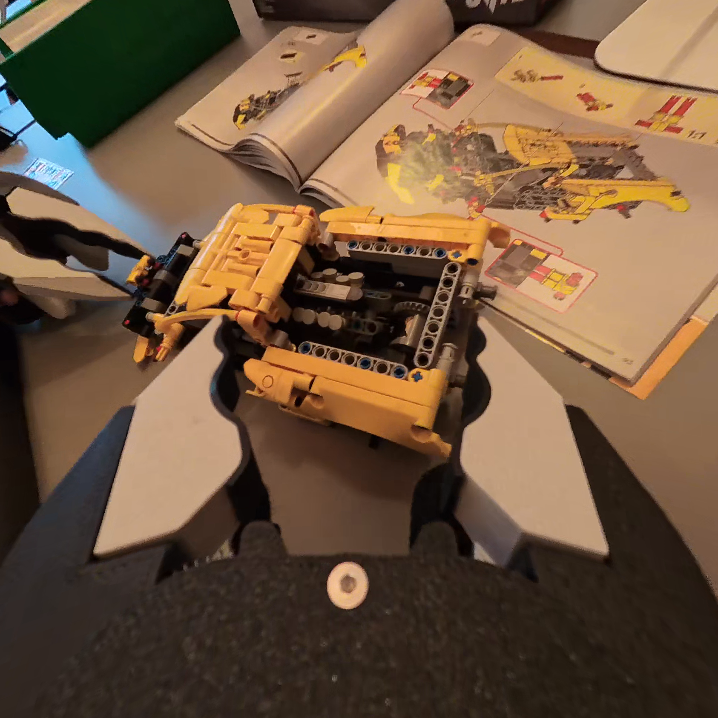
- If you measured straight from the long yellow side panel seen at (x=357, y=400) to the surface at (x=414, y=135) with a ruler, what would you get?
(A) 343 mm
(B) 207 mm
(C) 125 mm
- B
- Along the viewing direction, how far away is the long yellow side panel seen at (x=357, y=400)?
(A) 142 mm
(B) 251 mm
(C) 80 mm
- A
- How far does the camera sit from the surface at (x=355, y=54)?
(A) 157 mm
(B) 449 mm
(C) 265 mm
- C
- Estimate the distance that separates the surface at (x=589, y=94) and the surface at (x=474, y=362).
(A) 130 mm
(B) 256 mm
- B
